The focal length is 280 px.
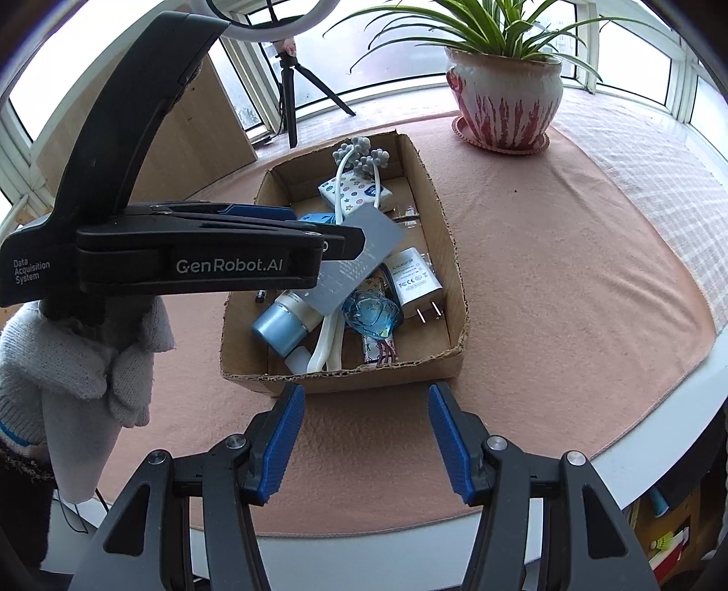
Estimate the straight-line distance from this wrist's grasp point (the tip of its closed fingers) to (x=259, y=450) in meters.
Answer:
0.065

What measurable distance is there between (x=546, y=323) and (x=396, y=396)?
138 mm

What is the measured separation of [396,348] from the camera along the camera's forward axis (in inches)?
8.48

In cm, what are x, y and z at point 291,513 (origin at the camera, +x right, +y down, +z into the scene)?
(-5.8, 15.7, 17.8)

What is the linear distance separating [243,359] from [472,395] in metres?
0.176

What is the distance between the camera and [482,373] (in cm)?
19.7

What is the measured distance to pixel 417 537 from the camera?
153 millimetres

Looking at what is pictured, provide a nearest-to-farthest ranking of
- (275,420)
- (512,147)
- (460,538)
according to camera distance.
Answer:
(275,420) → (460,538) → (512,147)

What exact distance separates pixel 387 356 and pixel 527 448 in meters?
0.127

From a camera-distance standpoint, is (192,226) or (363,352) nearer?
(192,226)

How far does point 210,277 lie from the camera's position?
77 mm

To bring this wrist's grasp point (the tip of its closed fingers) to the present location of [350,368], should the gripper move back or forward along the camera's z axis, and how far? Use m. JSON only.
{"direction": "forward", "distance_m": 0.087}

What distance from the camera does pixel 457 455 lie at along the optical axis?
0.075 metres

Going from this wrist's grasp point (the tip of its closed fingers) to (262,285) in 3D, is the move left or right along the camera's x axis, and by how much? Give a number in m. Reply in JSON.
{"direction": "left", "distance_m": 0.036}

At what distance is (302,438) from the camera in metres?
0.206

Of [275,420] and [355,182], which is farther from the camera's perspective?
[355,182]

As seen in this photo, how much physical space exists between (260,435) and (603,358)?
0.823ft

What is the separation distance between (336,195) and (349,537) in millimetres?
300

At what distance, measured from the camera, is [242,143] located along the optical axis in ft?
1.406

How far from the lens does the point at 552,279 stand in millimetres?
215

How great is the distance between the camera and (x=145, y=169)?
397 mm

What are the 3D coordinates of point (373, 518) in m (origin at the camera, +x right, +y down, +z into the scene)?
(0.006, 0.147, 0.166)

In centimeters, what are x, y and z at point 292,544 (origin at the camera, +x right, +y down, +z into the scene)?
(-5.8, 18.4, 16.5)

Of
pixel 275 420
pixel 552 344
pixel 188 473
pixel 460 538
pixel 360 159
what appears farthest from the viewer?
pixel 360 159

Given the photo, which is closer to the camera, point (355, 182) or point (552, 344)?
point (552, 344)

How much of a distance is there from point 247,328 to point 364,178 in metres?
0.196

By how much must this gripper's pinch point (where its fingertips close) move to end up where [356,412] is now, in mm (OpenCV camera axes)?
(-8, 38, 78)
